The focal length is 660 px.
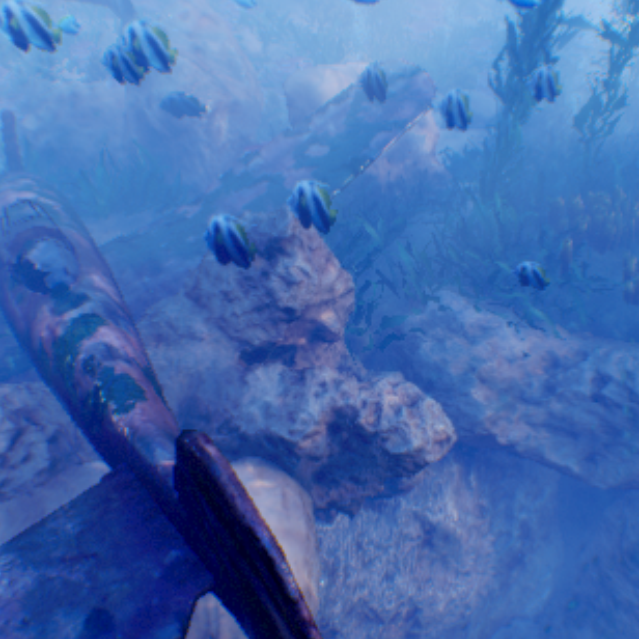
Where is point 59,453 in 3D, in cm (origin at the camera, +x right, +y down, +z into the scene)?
(-263, 139, 704)

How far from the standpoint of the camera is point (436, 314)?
9772 millimetres

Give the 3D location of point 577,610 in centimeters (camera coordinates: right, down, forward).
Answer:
(445, 500, 1088)

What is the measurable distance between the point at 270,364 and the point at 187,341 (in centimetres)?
102

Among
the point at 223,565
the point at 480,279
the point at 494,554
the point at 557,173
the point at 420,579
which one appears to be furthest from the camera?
the point at 557,173

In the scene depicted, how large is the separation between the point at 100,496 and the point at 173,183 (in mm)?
8783

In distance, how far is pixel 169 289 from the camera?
30.2 ft

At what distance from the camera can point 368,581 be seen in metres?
8.24

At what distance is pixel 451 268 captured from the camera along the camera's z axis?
10.4m

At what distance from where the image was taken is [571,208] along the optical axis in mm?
10842

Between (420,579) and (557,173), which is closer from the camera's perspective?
(420,579)

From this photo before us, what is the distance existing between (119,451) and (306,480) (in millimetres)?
2398

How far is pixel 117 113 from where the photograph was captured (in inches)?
591

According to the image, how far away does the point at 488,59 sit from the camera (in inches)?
796

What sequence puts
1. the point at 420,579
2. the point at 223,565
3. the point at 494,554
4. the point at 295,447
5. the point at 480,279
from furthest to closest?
the point at 480,279 → the point at 494,554 → the point at 420,579 → the point at 295,447 → the point at 223,565

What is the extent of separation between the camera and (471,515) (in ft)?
30.5

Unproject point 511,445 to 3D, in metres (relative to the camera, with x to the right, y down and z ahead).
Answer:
(2.72, 1.77, 9.05)

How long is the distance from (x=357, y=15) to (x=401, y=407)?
17.2 metres

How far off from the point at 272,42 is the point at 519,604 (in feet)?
54.9

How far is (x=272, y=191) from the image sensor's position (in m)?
10.3

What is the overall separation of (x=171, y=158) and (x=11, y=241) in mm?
5605

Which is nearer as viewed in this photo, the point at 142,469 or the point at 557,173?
the point at 142,469

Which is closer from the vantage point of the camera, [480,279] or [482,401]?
[482,401]
